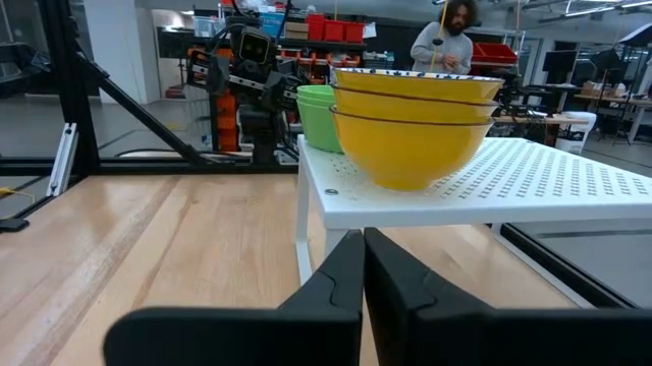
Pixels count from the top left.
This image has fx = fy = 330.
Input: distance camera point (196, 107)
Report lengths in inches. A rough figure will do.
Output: I'd say 111 in.
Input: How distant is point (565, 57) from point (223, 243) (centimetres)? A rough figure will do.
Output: They're about 552 cm apart.
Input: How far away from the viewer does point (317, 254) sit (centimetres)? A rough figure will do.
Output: The depth is 45 cm.
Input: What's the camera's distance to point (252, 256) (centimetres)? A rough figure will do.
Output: Approximately 43 cm.
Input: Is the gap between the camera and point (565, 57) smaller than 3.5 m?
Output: No
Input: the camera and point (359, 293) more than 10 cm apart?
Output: No
